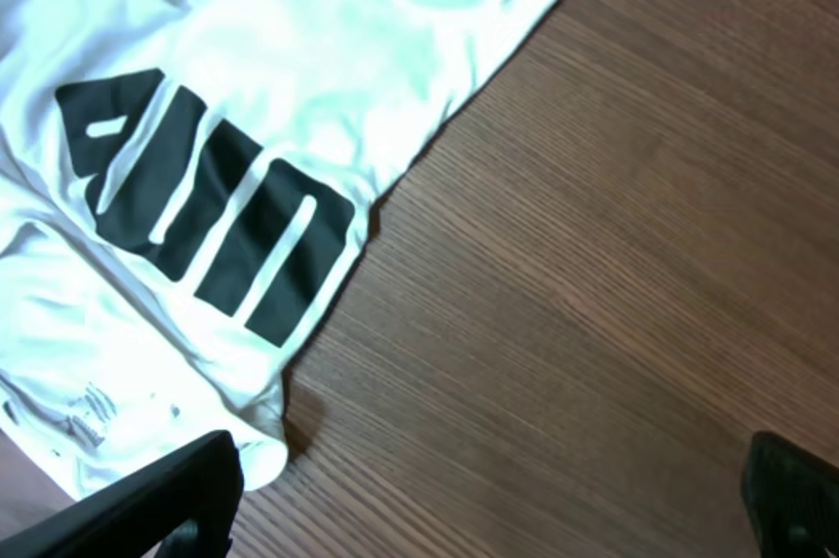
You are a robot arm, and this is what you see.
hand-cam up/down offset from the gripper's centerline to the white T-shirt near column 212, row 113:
Up by 3 centimeters.
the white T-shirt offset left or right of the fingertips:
Left by 13 centimeters.
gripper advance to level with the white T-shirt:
18 centimeters.
